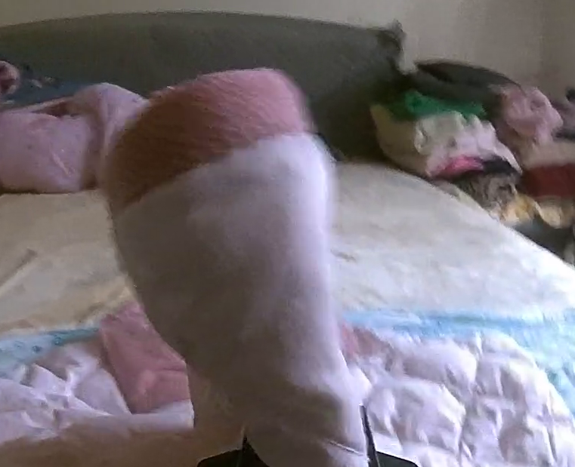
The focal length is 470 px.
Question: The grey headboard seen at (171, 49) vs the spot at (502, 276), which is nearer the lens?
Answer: the spot at (502, 276)

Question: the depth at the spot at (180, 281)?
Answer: 6 cm

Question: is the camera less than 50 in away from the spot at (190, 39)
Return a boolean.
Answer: false

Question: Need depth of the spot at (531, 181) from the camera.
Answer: 157 cm

